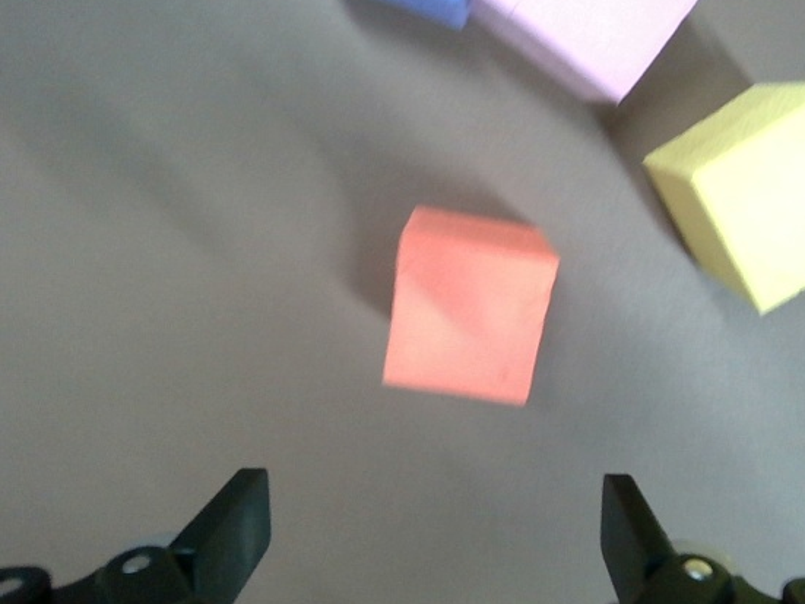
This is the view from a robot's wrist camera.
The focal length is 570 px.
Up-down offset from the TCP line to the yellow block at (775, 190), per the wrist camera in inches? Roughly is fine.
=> up by 4
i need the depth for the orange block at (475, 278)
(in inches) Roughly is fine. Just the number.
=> 8
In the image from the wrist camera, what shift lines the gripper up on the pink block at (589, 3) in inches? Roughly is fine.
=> right by 2, up by 6
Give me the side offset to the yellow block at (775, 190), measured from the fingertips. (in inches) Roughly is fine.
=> right by 5
